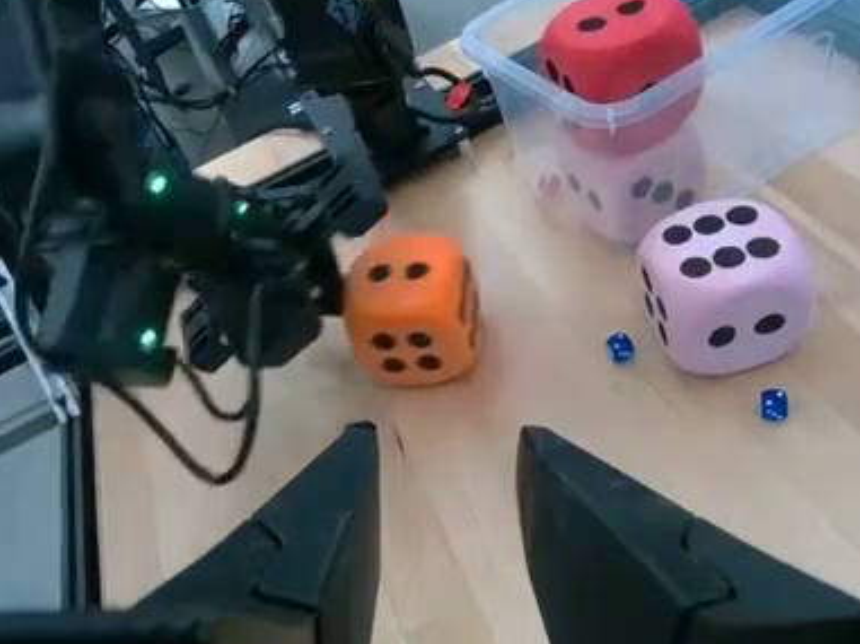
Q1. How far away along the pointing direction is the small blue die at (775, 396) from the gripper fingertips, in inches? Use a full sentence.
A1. Projected onto the approach axis, the distance from the fingertips to the small blue die at (775, 396) comes to 11.4 in.

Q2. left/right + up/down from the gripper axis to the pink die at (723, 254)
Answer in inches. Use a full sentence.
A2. In the end effector's frame, pointing the fingers straight at the pink die at (723, 254) calls for a shift of 7.2 in right and 2.0 in down.

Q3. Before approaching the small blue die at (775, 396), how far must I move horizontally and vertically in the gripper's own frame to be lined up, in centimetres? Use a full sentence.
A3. Aligning the claw with the small blue die at (775, 396) in the gripper's frame takes 21.6 cm right and 12.9 cm down.

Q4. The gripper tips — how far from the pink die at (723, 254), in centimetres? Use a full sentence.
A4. The distance from the fingertips to the pink die at (723, 254) is 36.6 cm.

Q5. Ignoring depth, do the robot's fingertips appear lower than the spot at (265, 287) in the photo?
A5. Yes.

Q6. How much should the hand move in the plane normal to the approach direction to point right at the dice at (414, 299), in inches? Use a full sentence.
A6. The in-plane displacement from the gripper axis to the dice at (414, 299) amounts to 0.3 in right and 3.6 in down.

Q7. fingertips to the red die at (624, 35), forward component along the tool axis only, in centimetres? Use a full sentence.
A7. The gripper's remaining advance to be level with the red die at (624, 35) is 38.3 cm.

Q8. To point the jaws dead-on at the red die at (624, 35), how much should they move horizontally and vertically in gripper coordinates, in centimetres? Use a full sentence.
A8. The sideways and vertical offset from the gripper's axis to the red die at (624, 35) is 13.3 cm right and 6.9 cm up.

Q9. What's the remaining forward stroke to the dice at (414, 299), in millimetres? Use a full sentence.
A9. The gripper's remaining advance to be level with the dice at (414, 299) is 353 mm.

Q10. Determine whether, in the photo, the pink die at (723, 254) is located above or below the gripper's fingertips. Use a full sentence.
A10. The pink die at (723, 254) appears above the gripper's fingertips in the photo.

